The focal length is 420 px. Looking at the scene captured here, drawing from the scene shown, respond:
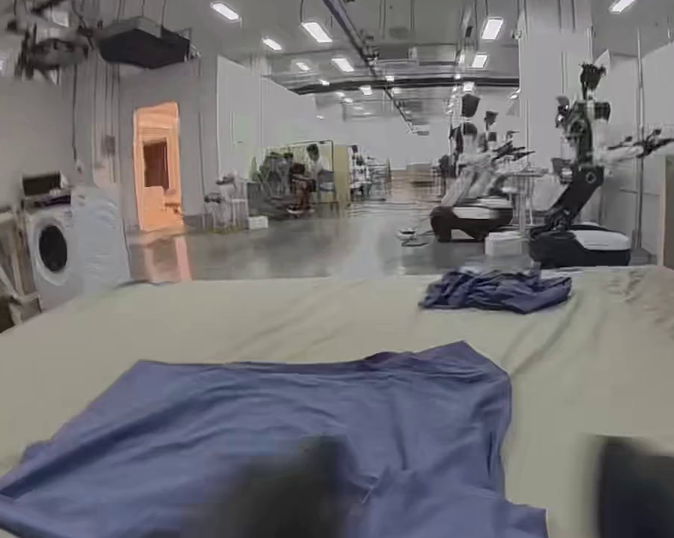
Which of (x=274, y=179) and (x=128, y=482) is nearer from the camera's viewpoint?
(x=128, y=482)

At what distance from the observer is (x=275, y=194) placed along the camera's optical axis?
7120 millimetres

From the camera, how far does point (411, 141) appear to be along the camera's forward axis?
761.2 centimetres

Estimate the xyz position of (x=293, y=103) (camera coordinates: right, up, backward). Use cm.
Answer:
(-96.3, 317.0, -793.1)

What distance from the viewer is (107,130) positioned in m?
7.132

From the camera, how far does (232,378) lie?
672mm

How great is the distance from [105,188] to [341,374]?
2949 mm

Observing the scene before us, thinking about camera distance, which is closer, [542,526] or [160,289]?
[542,526]

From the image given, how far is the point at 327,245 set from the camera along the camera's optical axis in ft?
15.814

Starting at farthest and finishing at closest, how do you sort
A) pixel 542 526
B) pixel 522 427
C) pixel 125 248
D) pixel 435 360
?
pixel 125 248, pixel 435 360, pixel 522 427, pixel 542 526

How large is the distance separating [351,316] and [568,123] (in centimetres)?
237.3

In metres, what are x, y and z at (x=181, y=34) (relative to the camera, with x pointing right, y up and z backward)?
(-3.186, 4.246, -7.024)

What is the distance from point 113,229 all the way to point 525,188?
12.384 feet

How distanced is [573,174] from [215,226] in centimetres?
571.8

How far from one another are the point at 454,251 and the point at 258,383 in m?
3.489

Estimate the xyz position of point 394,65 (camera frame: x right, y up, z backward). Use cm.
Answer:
(97.8, 416.0, -801.3)

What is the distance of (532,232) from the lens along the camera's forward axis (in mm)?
2799

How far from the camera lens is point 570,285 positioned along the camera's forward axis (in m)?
0.924

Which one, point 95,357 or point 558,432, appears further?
point 95,357

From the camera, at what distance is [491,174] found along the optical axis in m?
4.084

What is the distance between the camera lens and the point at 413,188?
7538mm

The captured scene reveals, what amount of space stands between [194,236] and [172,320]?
18.896ft

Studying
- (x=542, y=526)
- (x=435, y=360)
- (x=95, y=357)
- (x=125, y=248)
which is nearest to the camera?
(x=542, y=526)
